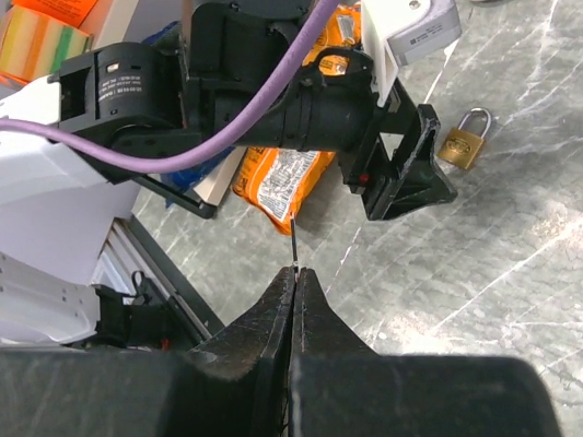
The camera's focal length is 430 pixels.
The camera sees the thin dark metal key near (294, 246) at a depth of 51 centimetres.
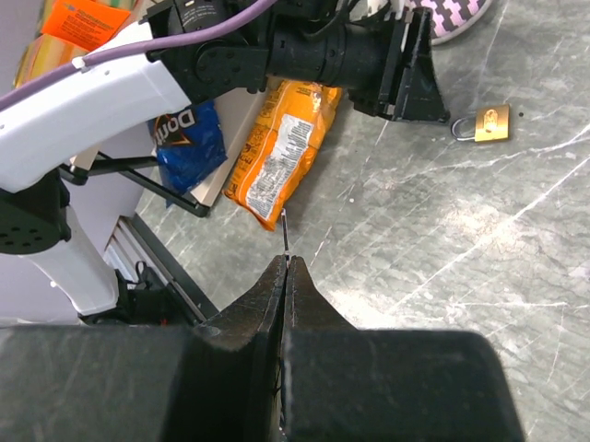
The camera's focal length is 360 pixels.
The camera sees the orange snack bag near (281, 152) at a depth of 52 centimetres.
